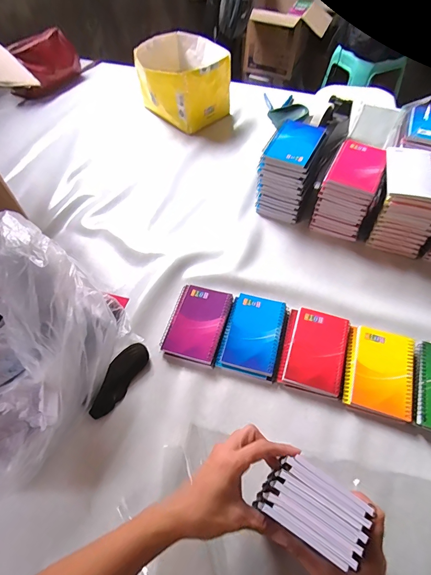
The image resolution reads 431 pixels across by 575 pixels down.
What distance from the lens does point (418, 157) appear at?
582 mm

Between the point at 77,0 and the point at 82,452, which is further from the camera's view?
the point at 77,0

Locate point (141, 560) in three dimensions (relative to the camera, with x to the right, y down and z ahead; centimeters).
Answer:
(-6.6, 24.5, 29.7)

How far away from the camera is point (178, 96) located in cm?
79.3

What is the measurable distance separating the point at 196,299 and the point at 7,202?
39.4 cm

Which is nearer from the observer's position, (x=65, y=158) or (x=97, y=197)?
(x=97, y=197)

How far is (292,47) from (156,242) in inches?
60.28

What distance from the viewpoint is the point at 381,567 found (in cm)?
31.5

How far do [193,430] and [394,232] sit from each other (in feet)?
1.61

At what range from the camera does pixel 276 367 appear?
51.0 cm

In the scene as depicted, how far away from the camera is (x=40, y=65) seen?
0.93m

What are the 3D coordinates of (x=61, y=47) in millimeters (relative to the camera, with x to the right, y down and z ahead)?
(-448, -698, 964)

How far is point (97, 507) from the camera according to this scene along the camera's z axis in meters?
0.42

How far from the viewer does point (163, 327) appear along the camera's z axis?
0.56m

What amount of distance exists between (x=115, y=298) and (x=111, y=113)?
0.62 meters

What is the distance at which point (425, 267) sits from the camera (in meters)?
0.62

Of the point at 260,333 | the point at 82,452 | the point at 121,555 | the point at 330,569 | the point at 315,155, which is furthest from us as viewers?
the point at 315,155

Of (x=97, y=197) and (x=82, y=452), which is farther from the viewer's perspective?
(x=97, y=197)

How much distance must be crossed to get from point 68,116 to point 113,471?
90.4cm

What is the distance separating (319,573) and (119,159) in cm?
83.7

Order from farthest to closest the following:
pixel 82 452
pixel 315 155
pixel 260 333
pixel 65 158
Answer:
pixel 65 158, pixel 315 155, pixel 260 333, pixel 82 452

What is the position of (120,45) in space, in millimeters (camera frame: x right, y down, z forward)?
(-432, -1093, 1496)

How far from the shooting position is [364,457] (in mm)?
445
